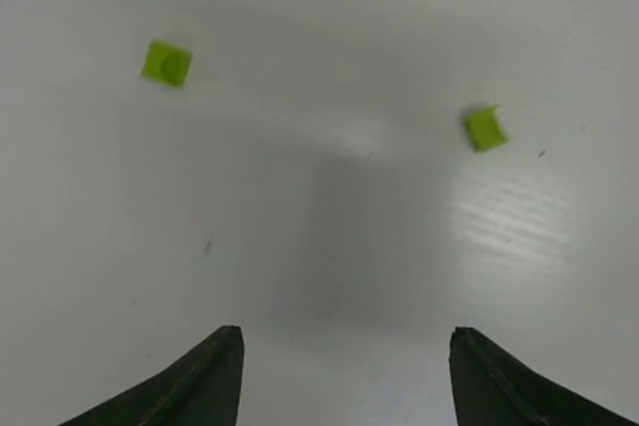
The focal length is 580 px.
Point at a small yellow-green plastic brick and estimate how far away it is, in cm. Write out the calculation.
Location: (166, 63)
Opposite edges: (145, 56), (187, 70)
Apparent size = sqrt((187 - 145)**2 + (70 - 56)**2) = 44 px
Real size ~ 1.8 cm
Distance from the camera = focal length * real size / apparent size = 580 * 1.8 / 44 = 23.7 cm
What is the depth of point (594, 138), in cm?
24.3
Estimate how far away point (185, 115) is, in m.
0.252
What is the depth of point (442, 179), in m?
0.250
